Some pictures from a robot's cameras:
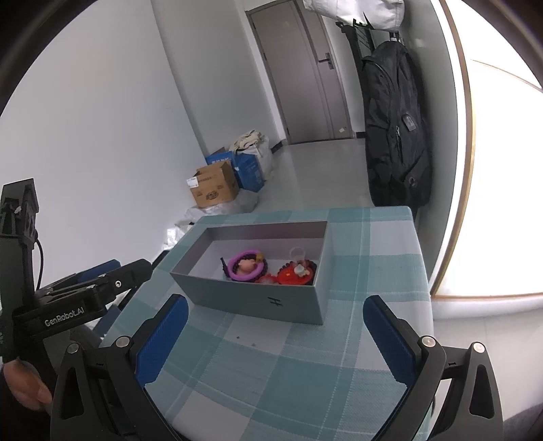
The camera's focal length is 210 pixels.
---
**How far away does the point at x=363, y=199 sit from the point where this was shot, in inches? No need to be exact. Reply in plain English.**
That's 45 in.

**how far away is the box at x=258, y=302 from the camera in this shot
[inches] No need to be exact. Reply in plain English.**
8 in, roughly.

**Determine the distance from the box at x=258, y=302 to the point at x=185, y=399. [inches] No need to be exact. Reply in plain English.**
My estimate is 5 in.

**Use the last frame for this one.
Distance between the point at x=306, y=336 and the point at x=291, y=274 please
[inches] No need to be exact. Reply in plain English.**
Roughly 3 in in a straight line.

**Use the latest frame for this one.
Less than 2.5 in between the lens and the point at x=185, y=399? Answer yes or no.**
no

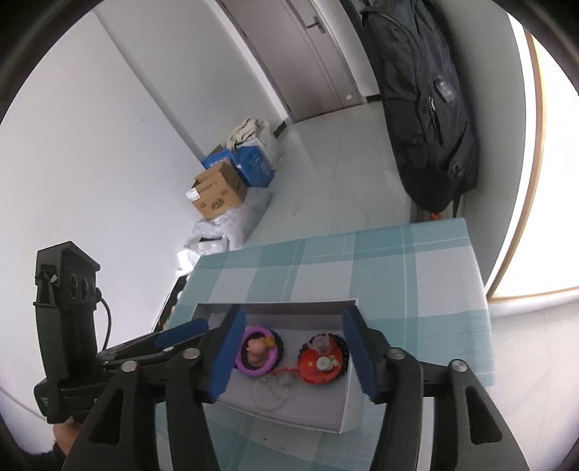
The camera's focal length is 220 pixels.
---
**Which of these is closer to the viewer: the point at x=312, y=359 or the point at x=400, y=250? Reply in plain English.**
It's the point at x=312, y=359.

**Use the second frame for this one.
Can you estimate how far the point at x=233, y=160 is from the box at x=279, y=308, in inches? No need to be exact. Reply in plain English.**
It's about 48 in.

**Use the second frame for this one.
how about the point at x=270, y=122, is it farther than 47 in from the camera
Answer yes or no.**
yes

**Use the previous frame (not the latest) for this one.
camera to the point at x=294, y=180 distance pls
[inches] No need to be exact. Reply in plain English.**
The camera is 62 in from the point at x=294, y=180.

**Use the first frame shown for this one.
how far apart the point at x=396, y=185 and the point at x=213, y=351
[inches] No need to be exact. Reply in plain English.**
Roughly 19 in.

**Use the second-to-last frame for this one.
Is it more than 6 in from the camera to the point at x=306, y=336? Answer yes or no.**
yes

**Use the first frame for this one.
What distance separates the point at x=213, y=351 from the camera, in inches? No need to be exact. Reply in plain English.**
The depth is 8 in.

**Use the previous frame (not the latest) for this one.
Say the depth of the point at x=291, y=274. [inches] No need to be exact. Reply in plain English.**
The depth is 10 in.

